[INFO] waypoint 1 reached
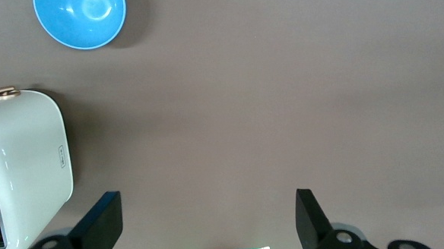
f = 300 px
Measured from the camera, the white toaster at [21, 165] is 42 cm away.
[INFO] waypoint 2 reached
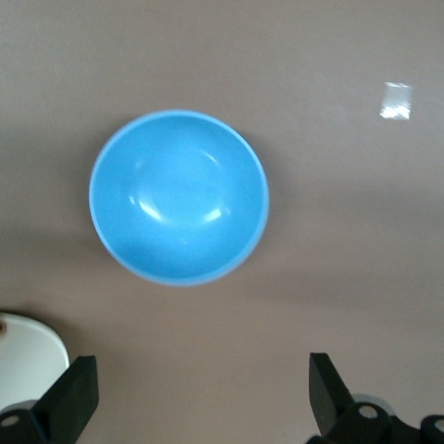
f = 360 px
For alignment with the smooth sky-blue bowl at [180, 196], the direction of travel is left.
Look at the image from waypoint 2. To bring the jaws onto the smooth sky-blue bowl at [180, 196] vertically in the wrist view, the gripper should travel 7 cm up.
